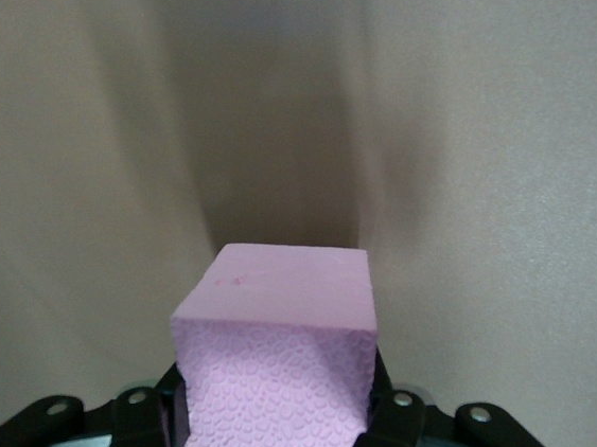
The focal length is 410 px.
- Can you tell how far the pink cube seen at (x=278, y=353) is from the camera?
- 121 millimeters
- I need to know if the spot at pixel (x=543, y=152) is closer than 200 millimeters to the camera. Return a boolean.
- true
- At what distance from the camera does the brown table seen at (x=519, y=172) appear?
- 154 millimeters
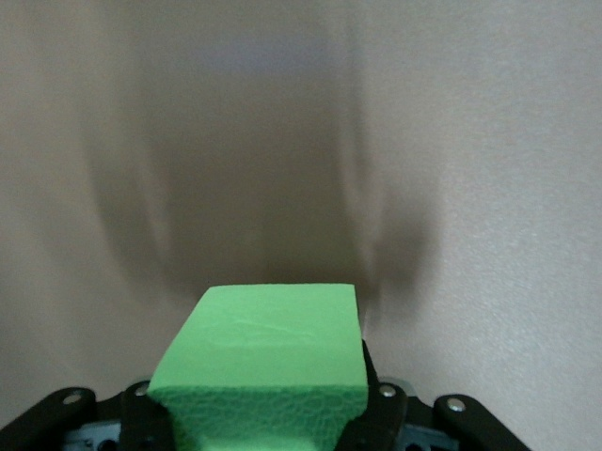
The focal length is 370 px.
- Can you tell how far the spot at pixel (x=270, y=41) is from the camera?
- 136 millimeters
- I need to know if the bright green foam cube seen at (x=264, y=362) is closer than 200 millimeters to the camera. Return a boolean.
- true
- At what distance from the camera does the spot at pixel (x=563, y=236) appear?
- 131 millimeters
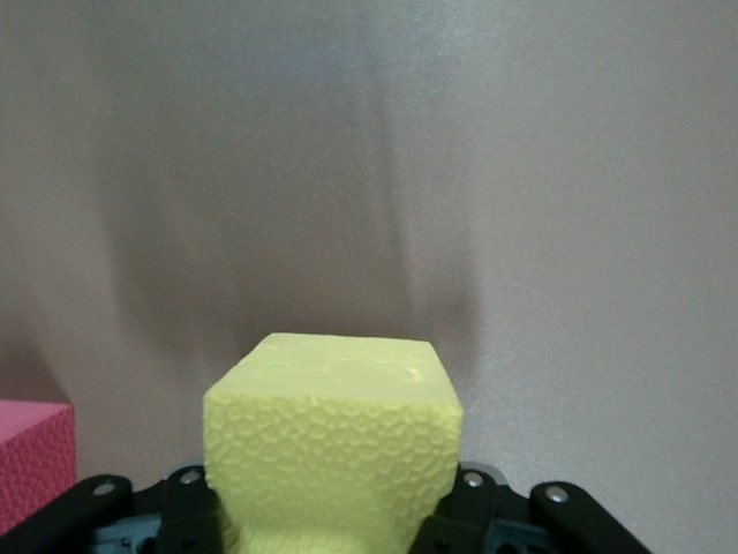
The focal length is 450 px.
- Can you tell how far the yellow cube seen at (x=333, y=446) is from the camera?
- 101 millimeters
- I need to know if the spot at pixel (x=173, y=102) is closer than 300 millimeters to the camera. Return a boolean.
- true
- At what distance from the camera does the spot at pixel (x=714, y=417) appear?
- 175 millimeters
